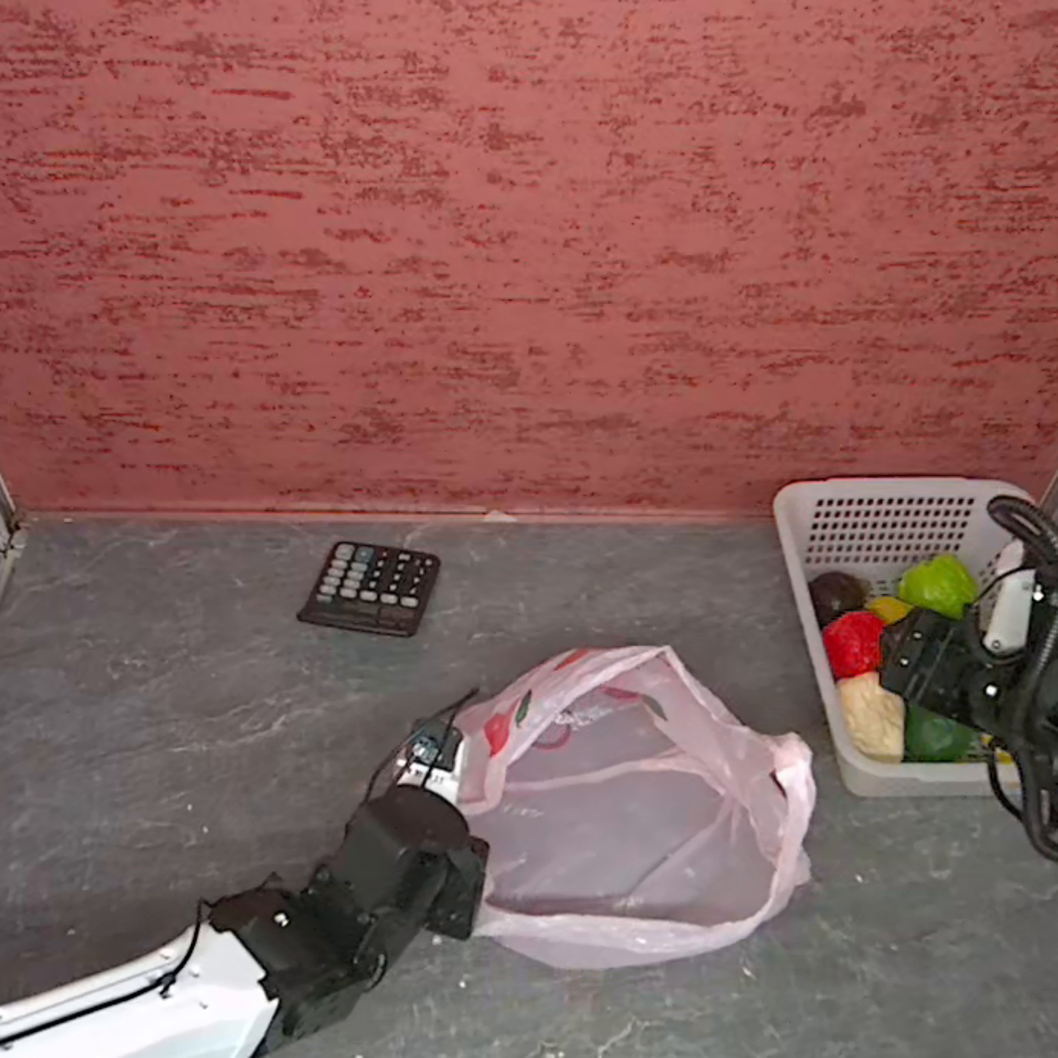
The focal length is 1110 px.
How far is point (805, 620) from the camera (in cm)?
102.3
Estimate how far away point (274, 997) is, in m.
0.579
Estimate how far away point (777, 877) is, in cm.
77.5
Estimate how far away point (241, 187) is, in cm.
96.5
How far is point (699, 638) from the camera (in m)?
1.145
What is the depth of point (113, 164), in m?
0.950
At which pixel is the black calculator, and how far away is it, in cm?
(377, 587), 115.3 cm
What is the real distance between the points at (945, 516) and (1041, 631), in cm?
51.1
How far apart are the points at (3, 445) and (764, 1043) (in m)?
0.962
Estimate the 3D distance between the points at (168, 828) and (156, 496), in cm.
43.1
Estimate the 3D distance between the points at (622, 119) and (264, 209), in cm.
31.9
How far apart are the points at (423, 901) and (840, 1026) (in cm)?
42.0
